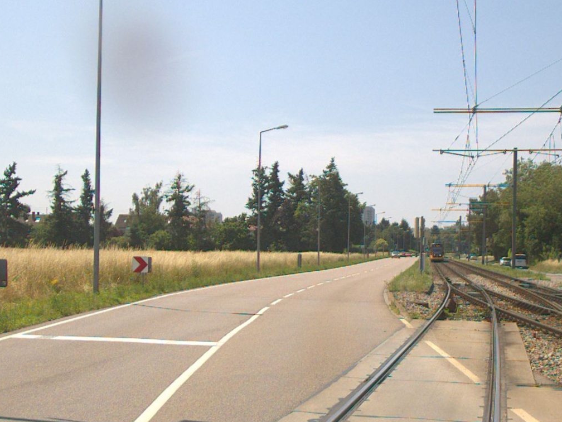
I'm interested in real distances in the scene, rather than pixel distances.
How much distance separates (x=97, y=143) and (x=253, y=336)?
10537 millimetres

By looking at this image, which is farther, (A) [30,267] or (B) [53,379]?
(A) [30,267]

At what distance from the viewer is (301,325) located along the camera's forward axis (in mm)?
18344

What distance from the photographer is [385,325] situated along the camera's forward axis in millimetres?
18896

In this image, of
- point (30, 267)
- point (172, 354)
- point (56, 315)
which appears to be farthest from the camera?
point (30, 267)

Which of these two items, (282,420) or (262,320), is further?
(262,320)

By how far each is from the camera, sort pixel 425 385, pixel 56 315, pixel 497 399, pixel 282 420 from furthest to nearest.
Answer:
pixel 56 315 → pixel 425 385 → pixel 497 399 → pixel 282 420

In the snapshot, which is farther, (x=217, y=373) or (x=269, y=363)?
(x=269, y=363)

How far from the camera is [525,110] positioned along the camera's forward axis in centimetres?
3812

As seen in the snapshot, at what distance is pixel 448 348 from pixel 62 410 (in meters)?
7.75

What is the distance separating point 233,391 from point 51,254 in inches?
630

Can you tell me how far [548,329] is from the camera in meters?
20.0

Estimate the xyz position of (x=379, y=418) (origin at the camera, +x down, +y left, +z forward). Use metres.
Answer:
(1.89, -0.95, 8.54)

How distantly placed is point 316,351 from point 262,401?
14.8 ft

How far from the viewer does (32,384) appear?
32.8 feet

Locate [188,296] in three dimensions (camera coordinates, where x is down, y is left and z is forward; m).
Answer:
(2.53, 2.88, 27.96)

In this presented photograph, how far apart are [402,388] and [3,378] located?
4581 mm

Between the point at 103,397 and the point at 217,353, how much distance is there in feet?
13.2

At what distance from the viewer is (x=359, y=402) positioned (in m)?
9.41

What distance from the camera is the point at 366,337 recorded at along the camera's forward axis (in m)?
16.1

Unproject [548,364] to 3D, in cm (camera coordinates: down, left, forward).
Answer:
(207, -381, 1269)

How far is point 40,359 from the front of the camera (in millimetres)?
12183

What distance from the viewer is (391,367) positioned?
12.1 metres
